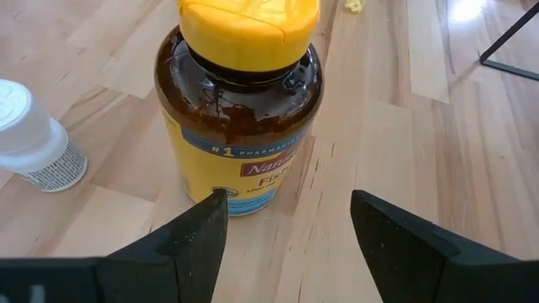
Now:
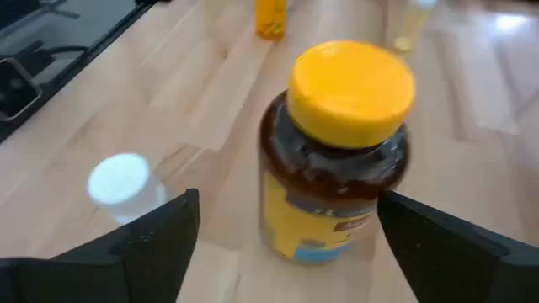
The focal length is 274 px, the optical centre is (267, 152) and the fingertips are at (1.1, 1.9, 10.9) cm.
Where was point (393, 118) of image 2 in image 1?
[286, 36]
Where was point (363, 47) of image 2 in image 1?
out of view
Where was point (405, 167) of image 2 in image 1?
[318, 107]
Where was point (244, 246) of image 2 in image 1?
[160, 196]
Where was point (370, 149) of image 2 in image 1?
[274, 79]
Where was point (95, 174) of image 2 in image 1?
out of view
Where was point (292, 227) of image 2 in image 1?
[200, 172]
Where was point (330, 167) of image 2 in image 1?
[229, 98]
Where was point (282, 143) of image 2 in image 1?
[181, 74]
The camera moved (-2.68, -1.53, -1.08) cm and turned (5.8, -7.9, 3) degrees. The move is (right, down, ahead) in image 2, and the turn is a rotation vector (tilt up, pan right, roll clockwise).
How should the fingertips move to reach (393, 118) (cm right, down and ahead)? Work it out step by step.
In image 1: (286, 36)
Lens distortion: small
Corrected for the turn = (286, 36) rotated by (-5.8, 7.9, -3) degrees = (318, 64)
Disparity in x = 318 - 393 = -75 px
Pixels from centre = 318 - 267 = 51 px
Depth = (focal length · move right - pixels from centre · move ahead) / disparity = (274 · (-2.68) - 51 · (-1.08)) / (-75) = (-734.32 - (-55.08)) / (-75) = -679.24 / (-75) = 9.1 cm
Right of the camera = (x - centre x) · depth / focal length = (393 - 267) · 9.1 / 274 = 4.2 cm
Down from the camera = (y - centre y) · depth / focal length = (118 - 152) · 9.1 / 274 = -1.1 cm
From the fingertips = (right, down, depth) - fingertips = (4.2, -1.1, 9.1) - (1.1, 1.9, 10.9) = (3.1, -3.0, -1.8) cm
Between the fingers? no
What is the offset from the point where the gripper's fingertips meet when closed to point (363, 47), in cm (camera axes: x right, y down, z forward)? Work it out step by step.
In image 1: out of view, so can't triangulate
Estimated depth ≈ 11.2 cm
Right of the camera = (x - centre x) · depth / focal length = (363 - 267) · 11.2 / 274 = 3.9 cm
Down from the camera = (y - centre y) · depth / focal length = (47 - 152) · 11.2 / 274 = -4.3 cm
From the fingertips = (right, down, depth) - fingertips = (3.9, -4.3, 11.2) - (1.1, 1.9, 10.9) = (2.8, -6.2, 0.3) cm
Between the fingers? no
